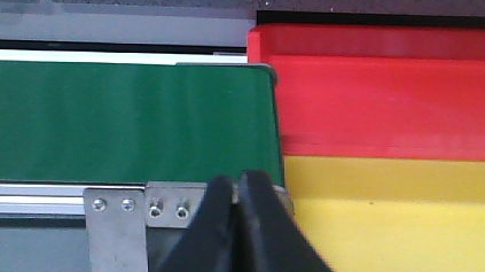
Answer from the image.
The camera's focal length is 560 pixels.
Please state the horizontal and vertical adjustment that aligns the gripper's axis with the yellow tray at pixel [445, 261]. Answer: Jog 12.5cm to the right and 16.7cm down.
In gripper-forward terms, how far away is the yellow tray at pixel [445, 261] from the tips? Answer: 18.9cm from the fingertips.
